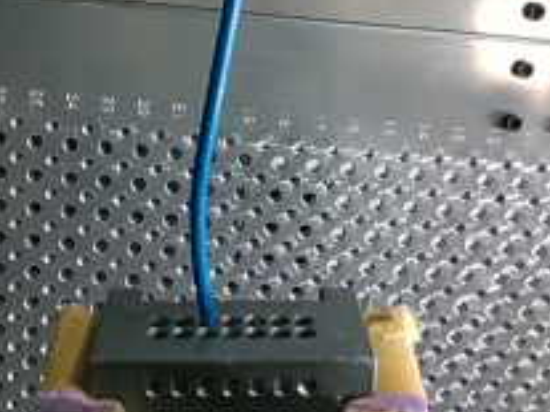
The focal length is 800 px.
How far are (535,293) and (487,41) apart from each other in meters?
0.158

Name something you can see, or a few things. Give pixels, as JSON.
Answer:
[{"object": "dark grey perforated block connector", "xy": [229, 338]}, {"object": "thin blue cable", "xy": [213, 112]}]

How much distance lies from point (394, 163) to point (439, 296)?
0.297 feet

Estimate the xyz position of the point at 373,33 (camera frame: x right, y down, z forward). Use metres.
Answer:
(0.054, -0.095, 0.447)

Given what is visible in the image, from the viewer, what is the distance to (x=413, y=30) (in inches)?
17.65

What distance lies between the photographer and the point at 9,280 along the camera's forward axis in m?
0.475

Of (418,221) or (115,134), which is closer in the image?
(115,134)

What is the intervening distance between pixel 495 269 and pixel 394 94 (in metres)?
0.127

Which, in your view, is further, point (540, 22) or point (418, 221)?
point (418, 221)

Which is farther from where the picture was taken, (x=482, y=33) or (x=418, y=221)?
(x=418, y=221)

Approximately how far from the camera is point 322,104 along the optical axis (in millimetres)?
457

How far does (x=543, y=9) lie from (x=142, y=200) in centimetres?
24.6

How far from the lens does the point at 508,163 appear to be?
0.476 meters

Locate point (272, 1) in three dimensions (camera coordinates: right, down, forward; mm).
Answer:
(-2, -111, 438)

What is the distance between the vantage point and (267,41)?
444 mm

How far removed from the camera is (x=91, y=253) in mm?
474

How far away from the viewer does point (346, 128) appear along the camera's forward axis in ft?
1.517

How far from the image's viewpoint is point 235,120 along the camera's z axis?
456 mm
